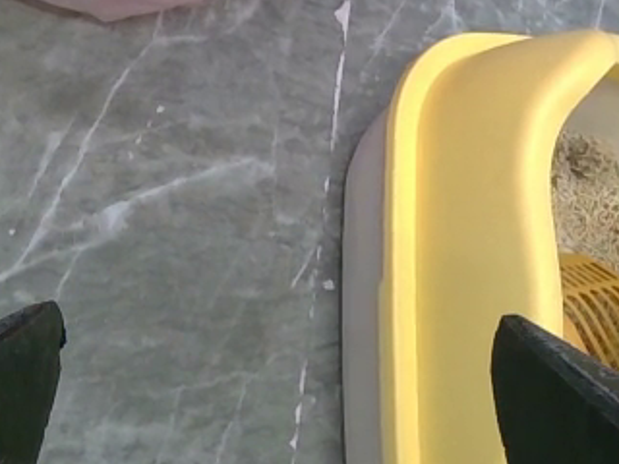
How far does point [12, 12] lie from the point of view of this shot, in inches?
13.7 inches
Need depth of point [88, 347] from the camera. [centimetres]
34.1 centimetres
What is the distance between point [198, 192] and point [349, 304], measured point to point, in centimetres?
9.6 centimetres
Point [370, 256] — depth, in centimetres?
35.9 centimetres
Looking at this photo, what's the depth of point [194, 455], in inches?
14.1 inches
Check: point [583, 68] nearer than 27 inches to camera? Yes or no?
yes
